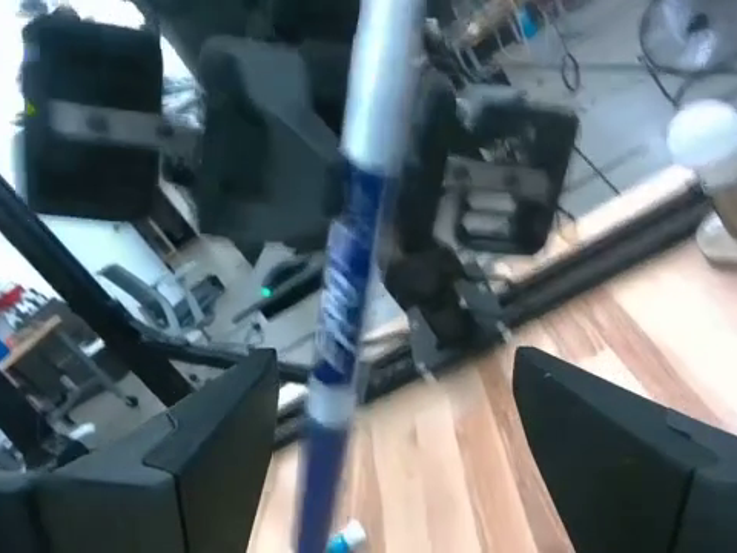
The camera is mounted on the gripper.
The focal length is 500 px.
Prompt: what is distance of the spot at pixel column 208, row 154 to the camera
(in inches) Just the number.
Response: 5.8

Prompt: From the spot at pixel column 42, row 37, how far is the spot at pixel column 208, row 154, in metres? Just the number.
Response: 0.061

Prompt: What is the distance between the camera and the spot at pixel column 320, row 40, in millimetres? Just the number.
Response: 183

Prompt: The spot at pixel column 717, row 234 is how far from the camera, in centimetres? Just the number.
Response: 50.8

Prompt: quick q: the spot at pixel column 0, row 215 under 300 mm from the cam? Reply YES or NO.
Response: NO.

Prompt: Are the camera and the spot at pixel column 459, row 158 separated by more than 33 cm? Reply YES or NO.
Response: NO.

